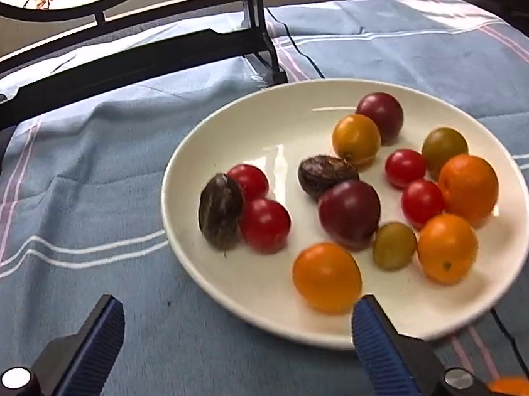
[request] Please work out how wide the dark brown wrinkled fruit located at 219,211 is. Measure in inches. Round it.
[reply] 1 inch.
[request] Checking: how far is the white plate located at 275,126 from the dark brown wrinkled fruit located at 219,211? Measure in inches. Round it.
[reply] 5 inches.
[request] Along the viewing direction, how far away is the white plate? Measure in inches. Round it.
[reply] 13 inches.
